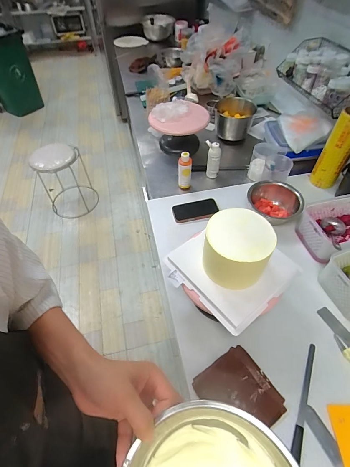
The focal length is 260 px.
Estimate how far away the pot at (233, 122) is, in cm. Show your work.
Edges: (236, 97), (236, 142)
Real size ~ 20.1 cm
Size in the image = 142 - 97 = 45 px
Distance from the camera = focal length * real size / size in the image = 260 * 20.1 / 45 = 116.1 cm
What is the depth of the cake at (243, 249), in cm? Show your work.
Edges: (239, 208), (239, 290)
Real size ~ 17.0 cm
Size in the image = 290 - 208 = 82 px
Distance from the camera = focal length * real size / size in the image = 260 * 17.0 / 82 = 53.9 cm
